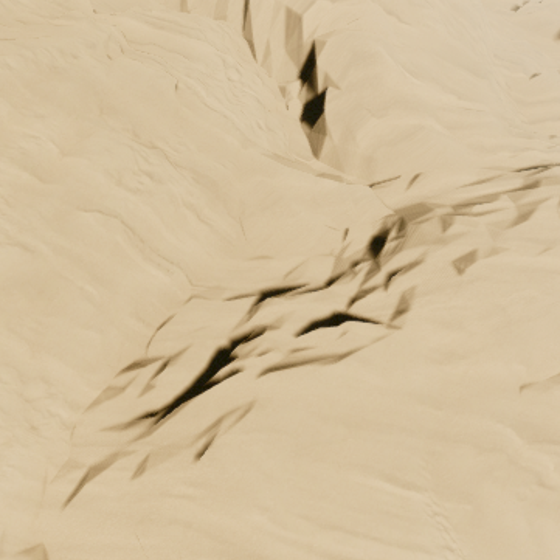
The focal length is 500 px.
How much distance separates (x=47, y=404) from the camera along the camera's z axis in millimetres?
12386

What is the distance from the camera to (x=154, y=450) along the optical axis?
37.1 ft

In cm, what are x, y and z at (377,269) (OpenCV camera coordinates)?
(265, -31, 1291)

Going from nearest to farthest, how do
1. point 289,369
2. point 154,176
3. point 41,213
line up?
point 289,369, point 41,213, point 154,176

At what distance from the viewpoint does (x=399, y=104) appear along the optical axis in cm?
1398

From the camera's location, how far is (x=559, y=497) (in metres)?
11.9

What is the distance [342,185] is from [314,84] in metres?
4.17

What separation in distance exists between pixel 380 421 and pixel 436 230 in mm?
4891

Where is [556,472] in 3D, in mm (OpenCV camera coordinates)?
(6990, 4853, 11774)

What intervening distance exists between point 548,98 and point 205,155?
1204 cm

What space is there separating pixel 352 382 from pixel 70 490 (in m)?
6.40

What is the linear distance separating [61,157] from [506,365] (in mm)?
12008

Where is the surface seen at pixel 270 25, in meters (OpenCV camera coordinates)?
(-0.22, -8.67, 16.78)

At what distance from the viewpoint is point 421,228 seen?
1254 cm

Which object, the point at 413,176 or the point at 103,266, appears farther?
the point at 413,176

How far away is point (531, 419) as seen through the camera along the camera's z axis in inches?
450

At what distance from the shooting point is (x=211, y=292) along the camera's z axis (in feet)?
48.0

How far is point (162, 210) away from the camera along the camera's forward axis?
13.9 m

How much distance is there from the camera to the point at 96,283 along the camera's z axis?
12964 millimetres

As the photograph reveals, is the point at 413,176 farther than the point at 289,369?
Yes

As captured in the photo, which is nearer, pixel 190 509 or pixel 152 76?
pixel 190 509

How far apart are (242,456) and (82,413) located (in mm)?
4635

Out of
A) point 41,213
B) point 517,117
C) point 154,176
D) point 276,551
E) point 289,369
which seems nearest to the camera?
point 276,551
